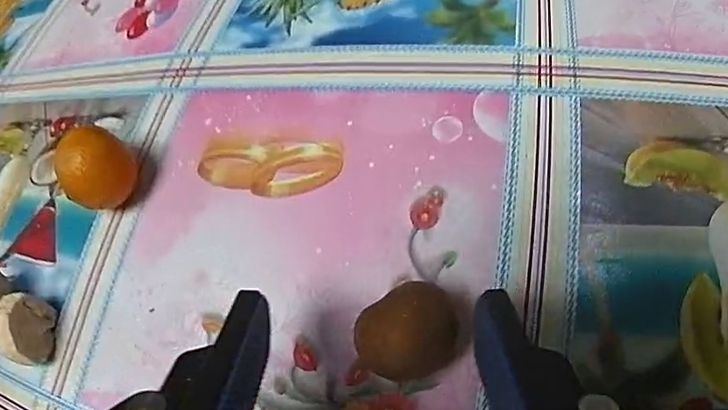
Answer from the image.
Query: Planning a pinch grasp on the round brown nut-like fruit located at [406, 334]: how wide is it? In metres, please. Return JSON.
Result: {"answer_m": 0.025}
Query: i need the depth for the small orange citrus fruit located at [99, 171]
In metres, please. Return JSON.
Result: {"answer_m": 0.165}
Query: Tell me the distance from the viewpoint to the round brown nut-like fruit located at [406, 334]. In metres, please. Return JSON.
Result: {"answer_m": 0.119}
